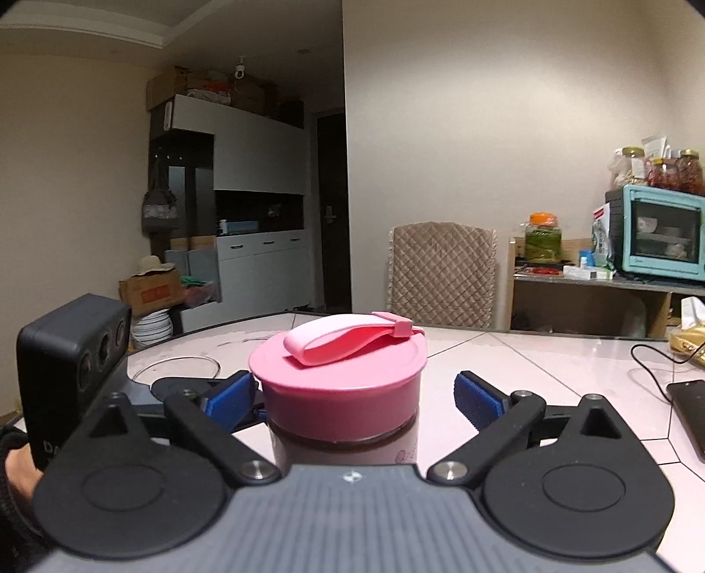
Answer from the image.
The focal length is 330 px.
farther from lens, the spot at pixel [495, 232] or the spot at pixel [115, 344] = the spot at pixel [495, 232]
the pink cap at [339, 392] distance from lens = 11.6 cm
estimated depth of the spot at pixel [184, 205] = 225.0 cm
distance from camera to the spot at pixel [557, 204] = 107.9 cm
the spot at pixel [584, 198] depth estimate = 101.7 cm
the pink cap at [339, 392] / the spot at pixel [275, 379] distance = 2.6 cm
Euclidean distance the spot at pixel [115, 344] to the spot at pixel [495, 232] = 121.7 cm
